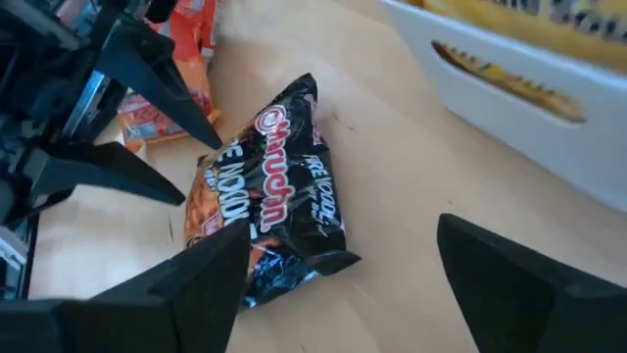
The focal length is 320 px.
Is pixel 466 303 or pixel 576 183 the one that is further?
pixel 576 183

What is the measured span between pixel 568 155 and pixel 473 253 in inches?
2.49

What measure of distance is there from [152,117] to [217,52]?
115 millimetres

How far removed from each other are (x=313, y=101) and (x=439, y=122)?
0.080m

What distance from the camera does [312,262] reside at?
15.5 cm

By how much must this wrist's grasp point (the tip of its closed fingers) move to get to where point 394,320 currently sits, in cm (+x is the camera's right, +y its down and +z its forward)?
(2.6, 4.7, 3.7)

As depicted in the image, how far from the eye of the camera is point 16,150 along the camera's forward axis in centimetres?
17.9

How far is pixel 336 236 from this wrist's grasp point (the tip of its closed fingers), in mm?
56

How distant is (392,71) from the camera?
8.23 inches

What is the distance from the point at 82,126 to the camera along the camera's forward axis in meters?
0.194

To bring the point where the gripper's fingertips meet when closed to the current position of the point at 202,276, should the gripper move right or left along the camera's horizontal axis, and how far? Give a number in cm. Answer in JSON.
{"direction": "left", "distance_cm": 3.4}

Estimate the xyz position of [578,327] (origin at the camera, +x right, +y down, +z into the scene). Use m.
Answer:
(0.046, 0.026, 0.055)

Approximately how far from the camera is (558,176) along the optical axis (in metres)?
0.133

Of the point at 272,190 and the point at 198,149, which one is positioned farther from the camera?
the point at 198,149

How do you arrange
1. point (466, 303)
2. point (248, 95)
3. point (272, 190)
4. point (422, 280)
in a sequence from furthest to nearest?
point (248, 95), point (272, 190), point (422, 280), point (466, 303)

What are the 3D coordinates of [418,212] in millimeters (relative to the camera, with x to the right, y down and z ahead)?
(53, 18, 161)

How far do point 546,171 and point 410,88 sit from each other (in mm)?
88

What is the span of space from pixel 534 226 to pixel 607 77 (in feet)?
0.259

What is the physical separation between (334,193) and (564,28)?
0.395 feet

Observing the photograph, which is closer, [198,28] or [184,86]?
[184,86]

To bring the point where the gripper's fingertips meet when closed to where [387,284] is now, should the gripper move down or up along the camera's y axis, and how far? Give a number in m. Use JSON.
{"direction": "down", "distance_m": 0.034}

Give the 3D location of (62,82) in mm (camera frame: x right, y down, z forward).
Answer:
(-141, -53, 177)

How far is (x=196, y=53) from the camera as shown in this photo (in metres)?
0.285

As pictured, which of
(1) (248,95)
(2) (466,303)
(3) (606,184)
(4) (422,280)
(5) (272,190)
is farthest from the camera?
(1) (248,95)

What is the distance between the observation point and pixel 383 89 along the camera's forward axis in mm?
207

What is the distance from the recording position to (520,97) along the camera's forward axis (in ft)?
0.357

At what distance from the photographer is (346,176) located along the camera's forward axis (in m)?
0.195
